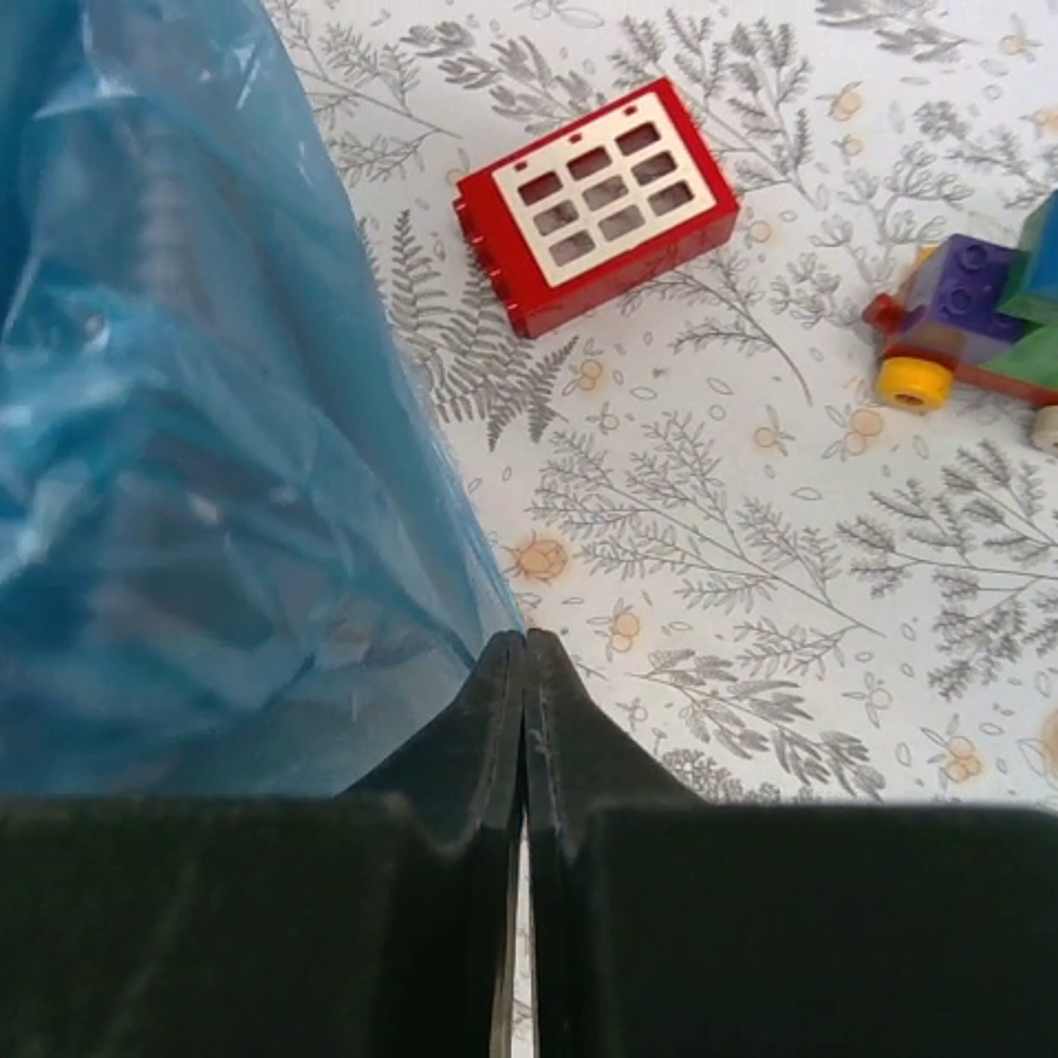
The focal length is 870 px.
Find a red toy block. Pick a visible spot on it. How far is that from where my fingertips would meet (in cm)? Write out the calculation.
Where the fingertips would meet: at (526, 650), depth ≈ 14.9 cm
Red toy block: at (618, 197), depth ≈ 34.3 cm
Ahead = object depth - fingertip depth = 34.3 - 14.9 = 19.4 cm
Right of the fingertips ≈ 3.5 cm
Down from the fingertips ≈ -15.5 cm
Distance = sqrt(ahead^2 + right^2 + down^2) = sqrt(19.4^2 + 3.5^2 + (-15.5)^2) = 25.1 cm
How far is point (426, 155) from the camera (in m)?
0.385
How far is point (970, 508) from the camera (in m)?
0.354
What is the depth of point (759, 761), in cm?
35.2
